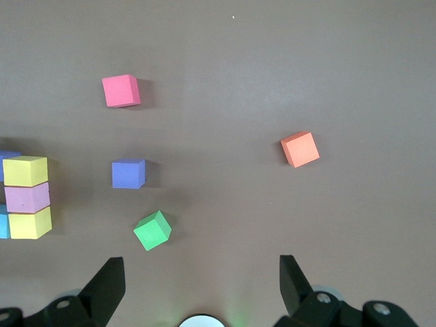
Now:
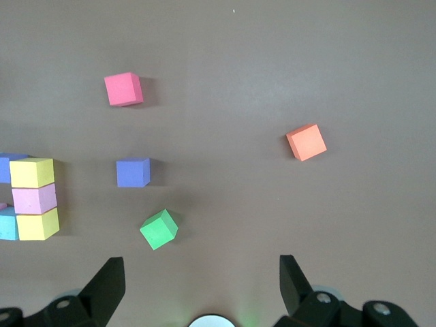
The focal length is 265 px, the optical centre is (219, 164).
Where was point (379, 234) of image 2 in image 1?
[367, 239]
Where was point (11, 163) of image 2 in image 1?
[4, 161]
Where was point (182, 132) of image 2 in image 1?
[179, 135]
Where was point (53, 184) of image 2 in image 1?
[47, 183]
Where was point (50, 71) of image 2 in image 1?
[46, 70]
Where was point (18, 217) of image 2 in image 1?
[10, 216]
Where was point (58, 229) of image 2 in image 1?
[50, 228]
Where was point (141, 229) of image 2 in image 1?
[135, 230]
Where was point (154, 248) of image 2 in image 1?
[147, 249]
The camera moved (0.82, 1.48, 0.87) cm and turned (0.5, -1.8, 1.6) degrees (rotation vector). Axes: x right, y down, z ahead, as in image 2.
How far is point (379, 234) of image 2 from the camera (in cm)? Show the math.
Match in image 1: (367, 239)
Lens distortion: small
Without the rotation = (367, 239) rotated by (-0.5, 1.8, -1.6) degrees = (381, 239)
Parallax in y = 239 - 234 = 5 px, too small to triangulate
Depth by eye ~ 67.0 cm
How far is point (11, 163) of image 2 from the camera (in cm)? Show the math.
Match in image 1: (4, 161)
Lens distortion: small
Without the rotation = (4, 161) rotated by (-0.5, 1.8, -1.6) degrees = (17, 169)
Parallax in x = 17 - 11 = 6 px, too small to triangulate
Depth by eye ~ 59.1 cm
